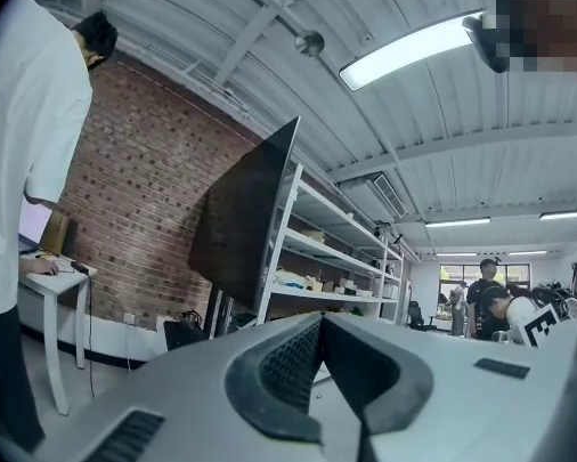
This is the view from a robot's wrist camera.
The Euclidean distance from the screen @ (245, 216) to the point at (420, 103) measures 1.9 m.
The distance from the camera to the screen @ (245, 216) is 0.7 m.
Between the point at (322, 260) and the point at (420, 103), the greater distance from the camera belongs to the point at (322, 260).
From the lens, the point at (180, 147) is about 1.4 m away.
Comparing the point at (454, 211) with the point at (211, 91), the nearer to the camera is the point at (211, 91).
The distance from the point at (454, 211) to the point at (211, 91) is 4.1 m.
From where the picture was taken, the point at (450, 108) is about 1.0 m away.
